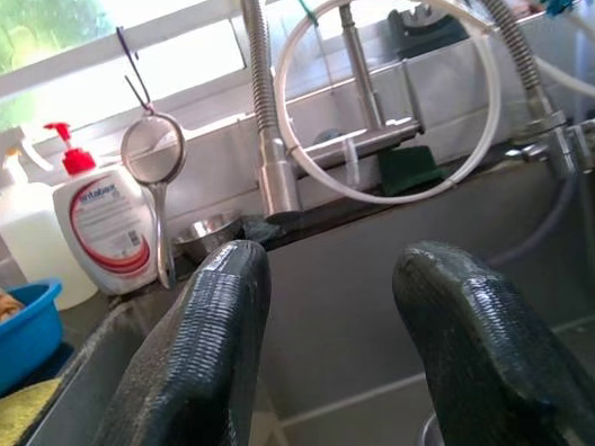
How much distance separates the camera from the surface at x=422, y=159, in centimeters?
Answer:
Maybe 50.8 centimeters.
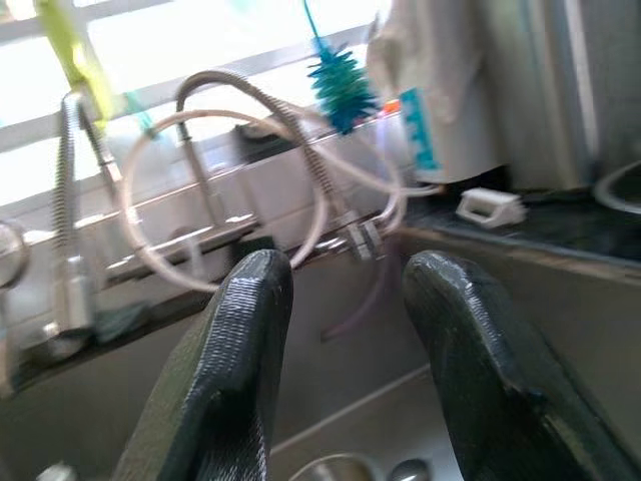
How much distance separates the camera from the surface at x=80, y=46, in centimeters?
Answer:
Maybe 45.7 centimeters.
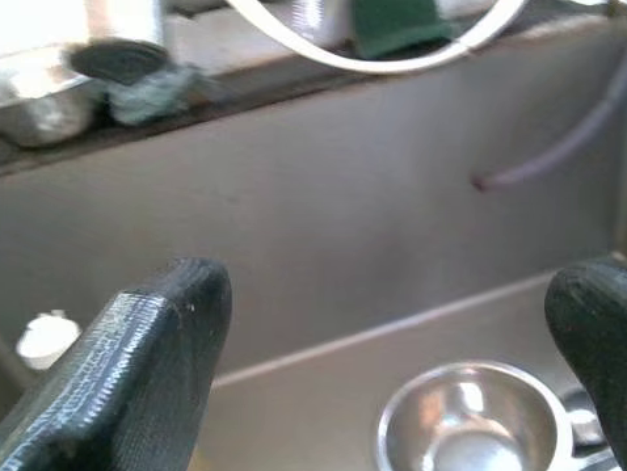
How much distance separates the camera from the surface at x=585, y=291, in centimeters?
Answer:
Maybe 8.5 centimeters.
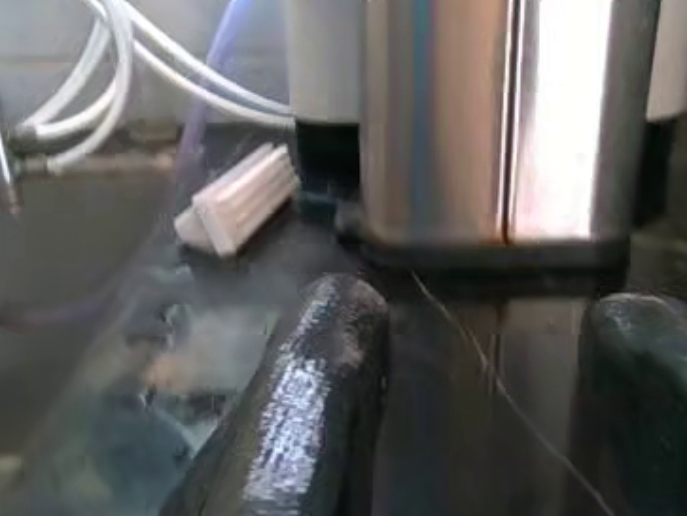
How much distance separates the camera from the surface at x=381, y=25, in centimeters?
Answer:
Maybe 28.2 centimeters.
